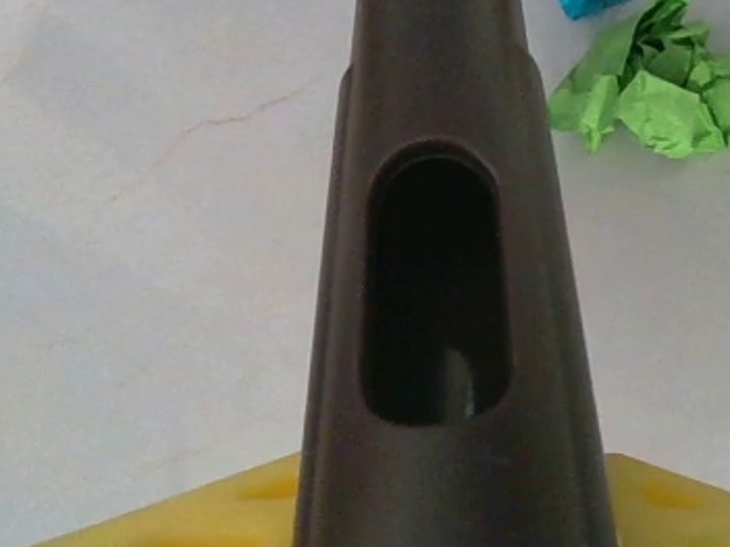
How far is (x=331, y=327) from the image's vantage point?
0.07 meters

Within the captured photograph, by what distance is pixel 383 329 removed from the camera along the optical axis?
6.9cm

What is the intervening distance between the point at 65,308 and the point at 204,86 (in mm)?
127

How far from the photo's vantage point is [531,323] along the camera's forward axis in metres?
0.06

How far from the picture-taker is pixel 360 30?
0.09m

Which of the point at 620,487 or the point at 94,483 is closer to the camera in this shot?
the point at 620,487

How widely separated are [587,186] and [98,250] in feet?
0.81

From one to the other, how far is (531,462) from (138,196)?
0.38 metres

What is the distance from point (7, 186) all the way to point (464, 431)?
1.581ft

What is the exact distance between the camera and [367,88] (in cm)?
8.2

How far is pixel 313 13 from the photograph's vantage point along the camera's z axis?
39.9 cm

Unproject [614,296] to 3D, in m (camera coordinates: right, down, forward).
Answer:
(0.077, 0.007, 0.247)

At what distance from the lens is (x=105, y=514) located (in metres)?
0.33

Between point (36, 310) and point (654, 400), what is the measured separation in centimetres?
30.5

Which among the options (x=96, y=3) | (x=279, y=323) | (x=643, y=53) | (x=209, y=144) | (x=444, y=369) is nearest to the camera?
(x=444, y=369)

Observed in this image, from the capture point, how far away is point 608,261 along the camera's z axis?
0.832 ft

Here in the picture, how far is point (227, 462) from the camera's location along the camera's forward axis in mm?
308

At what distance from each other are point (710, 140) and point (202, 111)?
0.26 metres

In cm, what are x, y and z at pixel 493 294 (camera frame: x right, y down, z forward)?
(1.1, 0.2, 6.9)

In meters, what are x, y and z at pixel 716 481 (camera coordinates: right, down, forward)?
(0.092, 0.055, 0.210)

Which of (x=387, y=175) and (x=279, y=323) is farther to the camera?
(x=279, y=323)

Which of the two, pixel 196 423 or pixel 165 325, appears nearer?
pixel 196 423

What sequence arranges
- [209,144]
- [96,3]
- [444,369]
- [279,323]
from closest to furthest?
[444,369] → [279,323] → [209,144] → [96,3]
